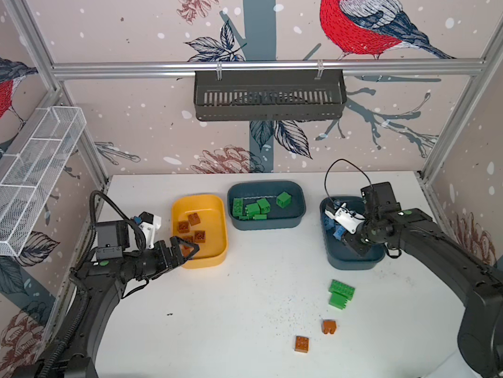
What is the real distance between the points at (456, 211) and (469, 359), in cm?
75.1
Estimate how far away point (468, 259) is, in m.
0.533
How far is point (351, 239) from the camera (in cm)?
82.2
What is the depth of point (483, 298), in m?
0.455
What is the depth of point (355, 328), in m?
0.879
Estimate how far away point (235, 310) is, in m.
0.914
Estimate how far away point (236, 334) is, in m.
0.877
